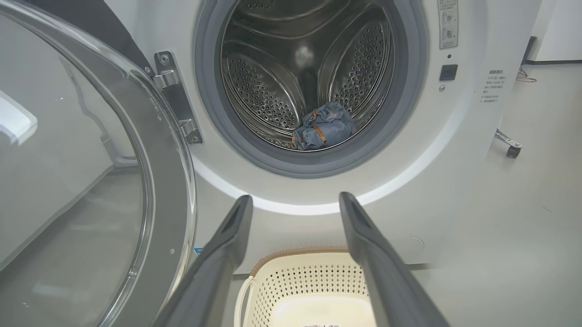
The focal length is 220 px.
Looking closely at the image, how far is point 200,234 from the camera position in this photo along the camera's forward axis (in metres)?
0.478

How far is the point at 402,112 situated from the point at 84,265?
16.90 inches

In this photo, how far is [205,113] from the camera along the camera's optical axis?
1.156 ft

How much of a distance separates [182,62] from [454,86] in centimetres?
39.8

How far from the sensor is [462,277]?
20.60 inches

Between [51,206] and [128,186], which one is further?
[128,186]

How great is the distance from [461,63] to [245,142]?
13.49 inches

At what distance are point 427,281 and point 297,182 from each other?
1.351ft

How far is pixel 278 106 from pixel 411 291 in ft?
2.243

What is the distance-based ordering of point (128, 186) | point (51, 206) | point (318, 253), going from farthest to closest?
point (318, 253) > point (128, 186) > point (51, 206)

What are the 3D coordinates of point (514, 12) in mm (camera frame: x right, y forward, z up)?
(273, 252, 200)

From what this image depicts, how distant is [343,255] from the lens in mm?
459

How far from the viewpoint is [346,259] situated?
46.3cm

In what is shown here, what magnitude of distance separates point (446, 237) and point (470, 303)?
15.9 cm

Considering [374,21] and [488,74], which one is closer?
[488,74]

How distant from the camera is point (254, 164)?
40.6cm

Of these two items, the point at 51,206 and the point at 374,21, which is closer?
the point at 51,206

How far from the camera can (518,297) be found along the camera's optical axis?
1.533 ft

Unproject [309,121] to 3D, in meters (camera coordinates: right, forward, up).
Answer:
(0.037, 0.482, 0.113)

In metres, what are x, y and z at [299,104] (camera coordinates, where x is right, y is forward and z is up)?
(0.021, 0.680, 0.215)

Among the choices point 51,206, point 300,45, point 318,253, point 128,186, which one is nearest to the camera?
point 51,206

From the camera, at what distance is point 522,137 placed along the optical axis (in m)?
1.048

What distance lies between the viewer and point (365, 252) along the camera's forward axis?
2.87 inches
